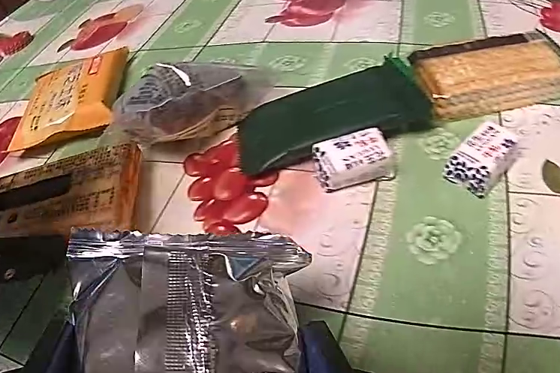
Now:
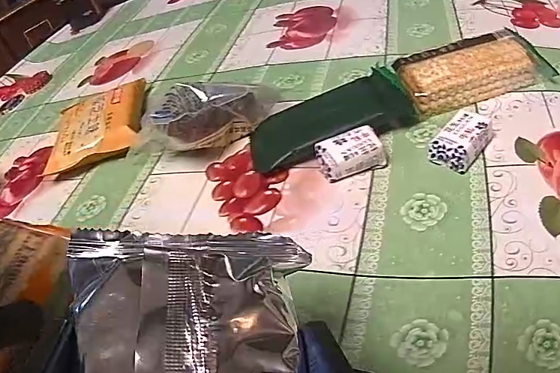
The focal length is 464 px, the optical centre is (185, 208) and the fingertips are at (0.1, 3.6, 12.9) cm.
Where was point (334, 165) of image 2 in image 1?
[333, 173]
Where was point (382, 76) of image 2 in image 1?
[395, 68]
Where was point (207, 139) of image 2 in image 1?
[189, 130]
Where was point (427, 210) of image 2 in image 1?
[438, 239]
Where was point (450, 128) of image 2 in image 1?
[472, 142]
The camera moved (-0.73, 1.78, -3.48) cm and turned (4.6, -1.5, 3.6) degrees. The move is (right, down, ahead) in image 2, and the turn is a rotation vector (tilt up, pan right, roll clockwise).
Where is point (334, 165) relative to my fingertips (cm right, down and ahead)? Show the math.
In image 1: (333, 173)
Lens distortion: small
With the camera's turn undone = (333, 173) rotated by (-4.6, 1.5, -3.6) degrees = (345, 201)
Disparity in y = 201 - 165 = 36 px
Pixels from centre = 201 - 208 = -7 px
Depth = (focal length * move down - pixels from centre * move ahead) / disparity = (464 * 1.78 - (-7) * (-3.48)) / 36 = (825.92 - 24.36) / 36 = 801.56 / 36 = 22.3 cm
Right of the camera ~ 7.5 cm
Down from the camera ~ -2.2 cm
From the fingertips = (right, down, depth) - fingertips = (7.5, -2.2, 22.3) - (0.1, 3.6, 12.9) = (7.4, -5.8, 9.4) cm
Between the fingers? no
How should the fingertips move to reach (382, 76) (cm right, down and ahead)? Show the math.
In image 1: (395, 68)
Lens distortion: significant, but it mostly cancels in the depth
With the camera's turn undone = (395, 68) rotated by (-4.6, 1.5, -3.6) degrees = (397, 93)
Disparity in y = 93 - 76 = 17 px
Pixels from centre = 93 - 208 = -115 px
Depth = (focal length * move down - pixels from centre * move ahead) / disparity = (464 * 1.78 - (-115) * (-3.48)) / 17 = (825.92 - 400.2) / 17 = 425.72 / 17 = 25.0 cm
Right of the camera ~ 11.8 cm
Down from the camera ~ -7.9 cm
From the fingertips = (right, down, depth) - fingertips = (11.8, -7.9, 25.0) - (0.1, 3.6, 12.9) = (11.7, -11.5, 12.1) cm
Between the fingers? no
